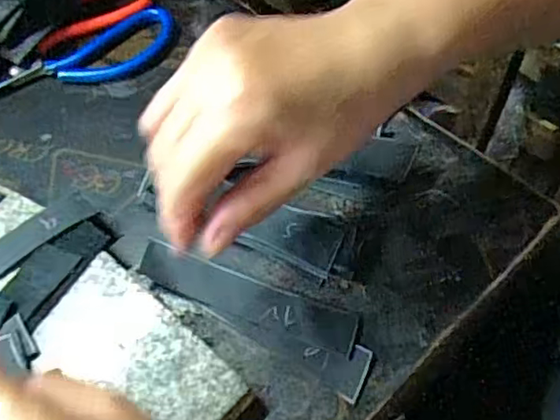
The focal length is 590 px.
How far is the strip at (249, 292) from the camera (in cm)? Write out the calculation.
Opposite edges: (141, 260), (356, 339)
True size ≈ 12.6 cm
Apparent size = √((356 − 141)² + (339 − 260)²) = 229 px
Depth = focal length × true size / apparent size = 590 × 12.6 / 229 = 32.5 cm
